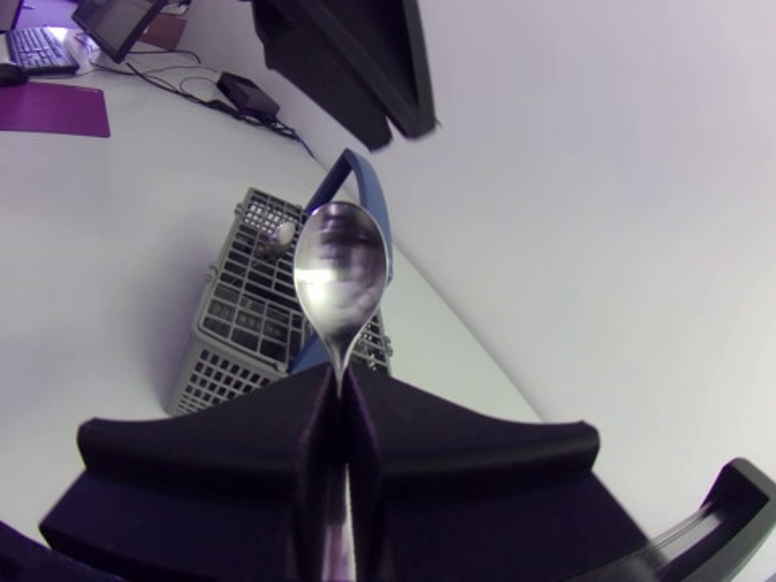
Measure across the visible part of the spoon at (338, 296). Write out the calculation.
Real size ≈ 2.4 cm
Opposite edges: (298, 296), (380, 296)
Size in the image = 380 - 298 = 82 px
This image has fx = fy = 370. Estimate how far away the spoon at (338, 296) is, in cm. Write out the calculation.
Depth = focal length · real size / size in the image = 370 · 2.4 / 82 = 10.8 cm
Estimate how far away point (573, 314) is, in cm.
57.0
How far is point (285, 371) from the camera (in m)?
0.22
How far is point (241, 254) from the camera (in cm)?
28.0
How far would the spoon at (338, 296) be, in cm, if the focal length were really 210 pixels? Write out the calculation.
Depth = focal length · real size / size in the image = 210 · 2.4 / 82 = 6.1 cm
